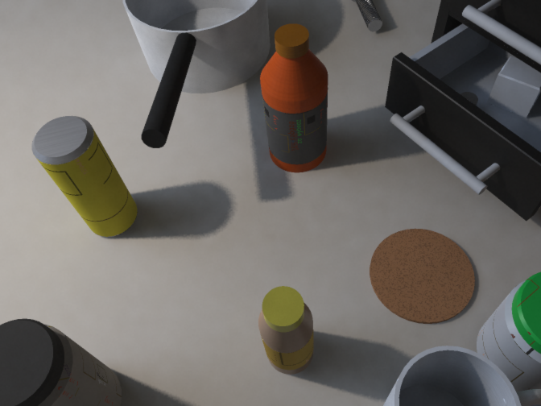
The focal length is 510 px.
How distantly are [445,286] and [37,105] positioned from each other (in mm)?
529

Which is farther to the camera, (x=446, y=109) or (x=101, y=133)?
(x=101, y=133)

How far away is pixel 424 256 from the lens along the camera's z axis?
485 millimetres

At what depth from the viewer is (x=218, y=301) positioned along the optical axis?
482 mm

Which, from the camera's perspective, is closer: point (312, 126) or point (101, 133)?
point (312, 126)

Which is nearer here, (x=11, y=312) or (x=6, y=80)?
(x=11, y=312)

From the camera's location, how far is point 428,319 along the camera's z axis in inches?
17.81

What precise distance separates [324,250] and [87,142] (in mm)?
241

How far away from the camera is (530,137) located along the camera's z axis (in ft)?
1.76

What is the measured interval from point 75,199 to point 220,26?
0.797ft

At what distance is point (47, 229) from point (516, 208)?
47.7cm

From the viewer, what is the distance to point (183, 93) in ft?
2.08

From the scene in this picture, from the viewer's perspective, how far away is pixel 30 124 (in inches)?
24.64

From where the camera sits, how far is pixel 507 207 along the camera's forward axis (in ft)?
1.68

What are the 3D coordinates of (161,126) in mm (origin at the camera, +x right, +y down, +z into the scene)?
(-96, -67, 444)

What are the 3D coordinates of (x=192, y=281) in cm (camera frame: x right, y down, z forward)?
(-7.7, 7.7, 49.5)

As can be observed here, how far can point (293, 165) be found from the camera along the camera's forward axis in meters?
0.54
